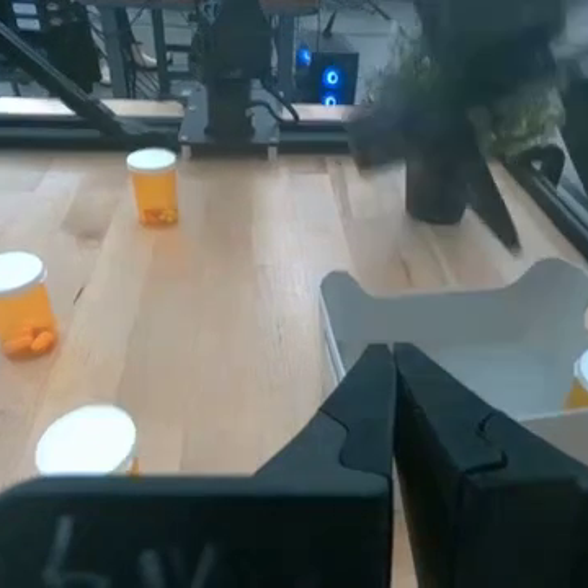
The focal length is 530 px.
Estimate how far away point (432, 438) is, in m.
0.070
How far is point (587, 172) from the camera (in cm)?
28.9
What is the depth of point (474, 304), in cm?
40.0
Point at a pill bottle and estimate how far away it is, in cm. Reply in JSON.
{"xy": [5, 276], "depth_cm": 35.0}
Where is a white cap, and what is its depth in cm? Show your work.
Pixel: (85, 446)
Edges: (40, 440), (134, 440)
Size in the image = 134 − 40 = 94 px
Real size ≈ 4.5 cm
Depth = focal length × real size / size in the image = 530 × 4.5 / 94 = 25.4 cm
